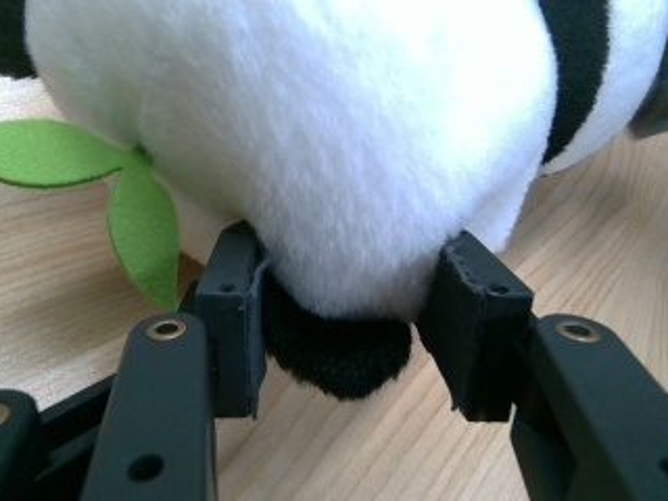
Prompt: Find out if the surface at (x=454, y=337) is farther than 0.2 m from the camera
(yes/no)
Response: No

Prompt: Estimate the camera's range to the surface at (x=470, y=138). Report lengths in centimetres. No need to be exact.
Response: It's roughly 10 cm from the lens.

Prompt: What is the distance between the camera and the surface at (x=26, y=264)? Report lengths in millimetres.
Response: Its depth is about 117 mm.

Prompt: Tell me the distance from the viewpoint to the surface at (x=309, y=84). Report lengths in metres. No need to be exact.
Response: Close to 0.09 m.

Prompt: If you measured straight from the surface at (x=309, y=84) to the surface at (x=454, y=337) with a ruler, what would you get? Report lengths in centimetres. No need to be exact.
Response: About 5 cm.

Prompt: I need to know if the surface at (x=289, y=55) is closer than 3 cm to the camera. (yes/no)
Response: No

